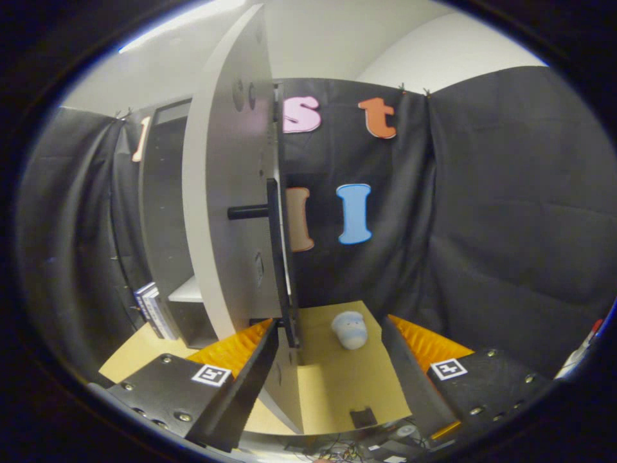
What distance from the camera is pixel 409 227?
1072 mm

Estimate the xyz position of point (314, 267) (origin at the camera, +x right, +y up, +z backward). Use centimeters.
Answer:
(3.1, -22.3, -111.7)

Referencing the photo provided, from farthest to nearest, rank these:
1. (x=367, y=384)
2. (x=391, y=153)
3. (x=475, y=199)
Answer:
(x=391, y=153)
(x=475, y=199)
(x=367, y=384)

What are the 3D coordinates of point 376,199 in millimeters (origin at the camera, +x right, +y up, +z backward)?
(353, 193, -1046)

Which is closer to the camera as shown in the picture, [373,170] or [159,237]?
[159,237]

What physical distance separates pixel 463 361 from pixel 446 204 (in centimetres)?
109.1

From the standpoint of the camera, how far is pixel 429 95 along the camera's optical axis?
0.841 m

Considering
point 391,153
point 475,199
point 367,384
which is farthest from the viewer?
point 391,153

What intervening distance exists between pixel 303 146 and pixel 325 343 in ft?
3.412

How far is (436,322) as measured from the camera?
0.967 metres

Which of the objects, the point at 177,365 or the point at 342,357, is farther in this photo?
the point at 342,357

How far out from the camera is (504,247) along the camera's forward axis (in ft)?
1.885

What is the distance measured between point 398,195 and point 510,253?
655mm

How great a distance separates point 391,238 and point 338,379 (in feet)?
2.697

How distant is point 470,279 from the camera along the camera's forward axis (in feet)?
2.436

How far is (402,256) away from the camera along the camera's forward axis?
108.9cm

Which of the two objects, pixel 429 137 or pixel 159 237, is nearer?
pixel 159 237

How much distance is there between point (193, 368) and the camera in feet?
0.213

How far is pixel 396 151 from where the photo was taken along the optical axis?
3.256 ft

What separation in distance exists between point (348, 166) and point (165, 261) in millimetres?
930

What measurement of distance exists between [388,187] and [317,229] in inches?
18.06

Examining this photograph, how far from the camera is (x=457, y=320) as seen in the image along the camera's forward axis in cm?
78.9

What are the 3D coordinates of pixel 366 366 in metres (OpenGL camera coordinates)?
(0.176, -0.509, -0.535)
